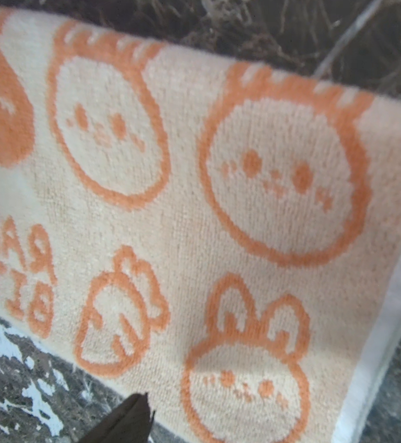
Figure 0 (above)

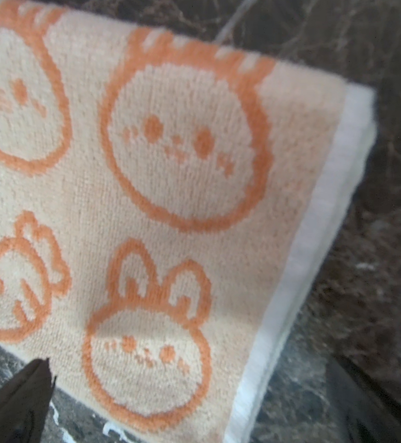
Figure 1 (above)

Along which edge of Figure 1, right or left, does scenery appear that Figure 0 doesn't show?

right

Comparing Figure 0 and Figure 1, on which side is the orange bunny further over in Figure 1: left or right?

left

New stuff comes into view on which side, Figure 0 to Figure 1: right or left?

right

